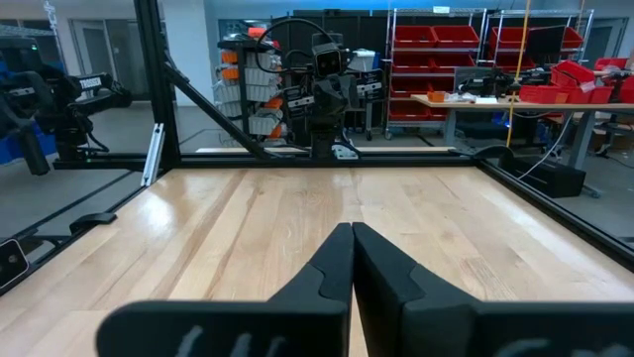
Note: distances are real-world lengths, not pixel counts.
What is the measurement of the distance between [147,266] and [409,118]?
163.49 inches

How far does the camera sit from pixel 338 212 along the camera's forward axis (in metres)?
0.530

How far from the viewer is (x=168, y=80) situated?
27.22 inches

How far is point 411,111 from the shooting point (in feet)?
13.743

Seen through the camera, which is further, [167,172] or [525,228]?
[167,172]

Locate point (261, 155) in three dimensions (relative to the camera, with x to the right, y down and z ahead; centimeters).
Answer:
(-13.2, -6.1, 75.7)

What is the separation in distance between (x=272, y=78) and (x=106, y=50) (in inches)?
155.40

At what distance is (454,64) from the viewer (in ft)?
13.253

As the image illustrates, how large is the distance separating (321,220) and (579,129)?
321.4 cm

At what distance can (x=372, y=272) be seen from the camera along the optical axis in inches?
2.94

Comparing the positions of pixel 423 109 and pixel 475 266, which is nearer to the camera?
pixel 475 266

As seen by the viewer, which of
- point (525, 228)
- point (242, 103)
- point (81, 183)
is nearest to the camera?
point (525, 228)

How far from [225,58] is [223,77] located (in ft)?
0.523

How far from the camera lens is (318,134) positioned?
0.740m

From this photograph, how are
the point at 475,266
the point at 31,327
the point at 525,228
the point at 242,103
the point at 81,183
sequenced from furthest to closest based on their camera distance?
the point at 81,183, the point at 242,103, the point at 525,228, the point at 475,266, the point at 31,327

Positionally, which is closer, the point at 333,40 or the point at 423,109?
the point at 333,40

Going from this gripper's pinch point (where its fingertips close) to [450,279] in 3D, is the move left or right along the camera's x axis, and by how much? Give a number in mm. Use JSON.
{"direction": "right", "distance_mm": 142}

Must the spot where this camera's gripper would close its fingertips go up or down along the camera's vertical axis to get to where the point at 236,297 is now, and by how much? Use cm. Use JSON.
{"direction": "down", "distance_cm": 10.6}

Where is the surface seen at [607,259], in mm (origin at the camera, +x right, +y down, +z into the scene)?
(364, 98, 398)

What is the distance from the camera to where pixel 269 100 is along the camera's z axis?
2.695 m

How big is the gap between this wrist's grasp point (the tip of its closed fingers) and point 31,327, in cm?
36.5

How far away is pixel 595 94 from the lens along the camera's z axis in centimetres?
227.7

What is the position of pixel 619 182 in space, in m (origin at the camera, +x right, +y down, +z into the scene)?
(2.685, 0.016, 2.816)

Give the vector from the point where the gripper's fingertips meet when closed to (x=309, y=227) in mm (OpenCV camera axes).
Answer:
(-22, 51, 375)

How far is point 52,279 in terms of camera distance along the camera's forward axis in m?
0.373

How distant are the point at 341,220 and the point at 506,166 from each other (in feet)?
1.563

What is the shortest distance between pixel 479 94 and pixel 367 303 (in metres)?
2.863
